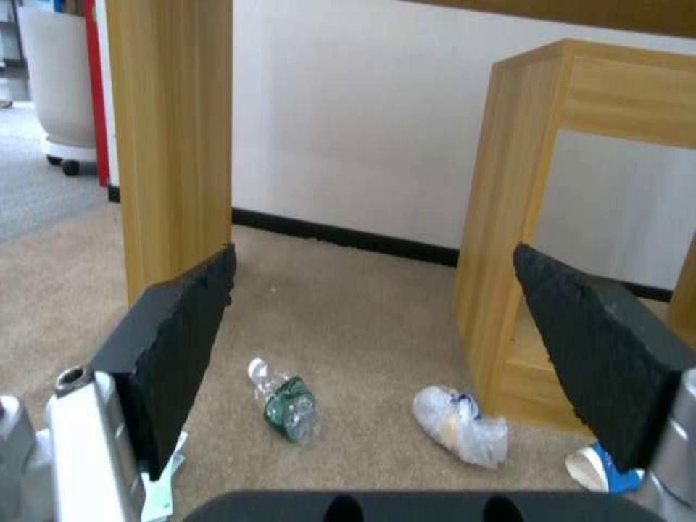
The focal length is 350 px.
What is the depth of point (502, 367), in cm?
59.4
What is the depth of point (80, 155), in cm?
151.5
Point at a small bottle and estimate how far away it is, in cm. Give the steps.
Position in the image: (283, 396)
Edge pixels: (254, 358), (311, 438)
Size in pixels = √((311 - 254)² + (438 - 358)²) = 98 px
Physical size ≈ 15.4 cm
Depth = focal length × physical size / size in pixels = 350 × 15.4 / 98 = 55.0 cm
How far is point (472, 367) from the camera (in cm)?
72.0
